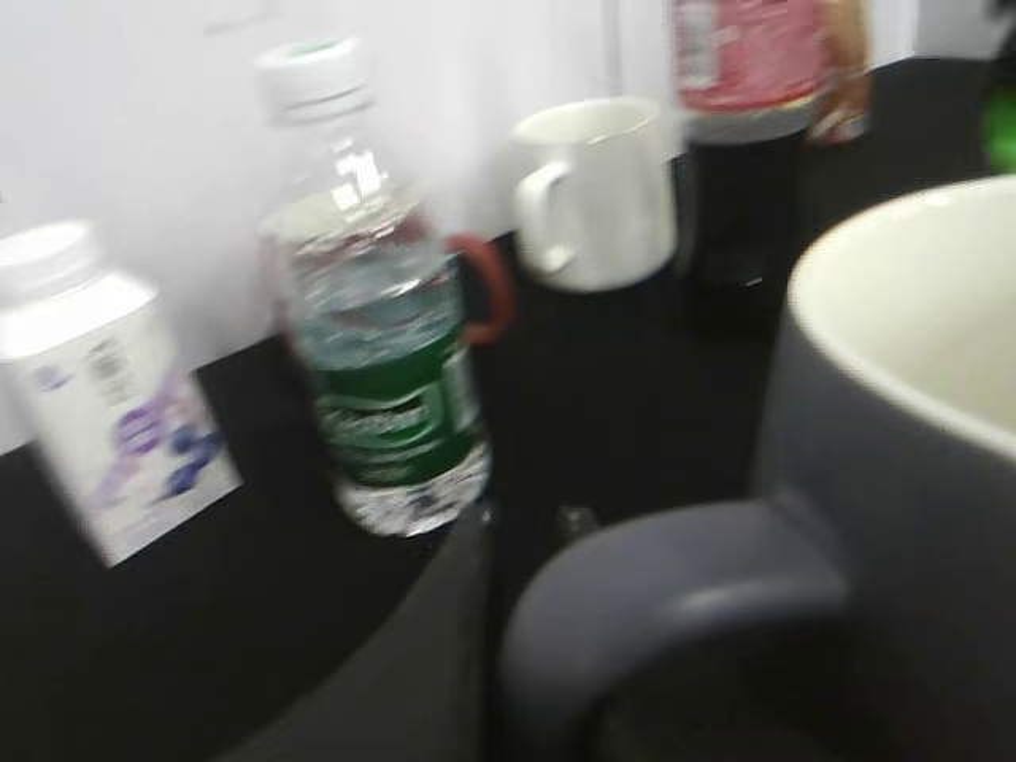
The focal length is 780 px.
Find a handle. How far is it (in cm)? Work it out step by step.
Pixel: (548, 257)
Edge pixels: (542, 167), (546, 274)
Apparent span = √((546 − 542)² + (274 − 167)²) = 107 px
True span ≈ 5.7 cm
Distance = focal length × true span ÷ apparent span = 780 × 5.7 ÷ 107 = 41.6 cm
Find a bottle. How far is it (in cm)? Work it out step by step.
Pixel: (369, 284)
Edge pixels: (310, 43), (426, 530)
Apparent span = √((426 − 310)² + (530 − 43)²) = 501 px
True span ≈ 17.1 cm
Distance = focal length × true span ÷ apparent span = 780 × 17.1 ÷ 501 = 26.6 cm
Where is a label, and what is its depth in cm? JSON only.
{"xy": [129, 437], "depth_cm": 29.7}
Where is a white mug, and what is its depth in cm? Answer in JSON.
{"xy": [594, 205], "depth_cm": 42.7}
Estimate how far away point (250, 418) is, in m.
0.381
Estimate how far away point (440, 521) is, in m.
0.294
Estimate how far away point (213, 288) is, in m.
0.428
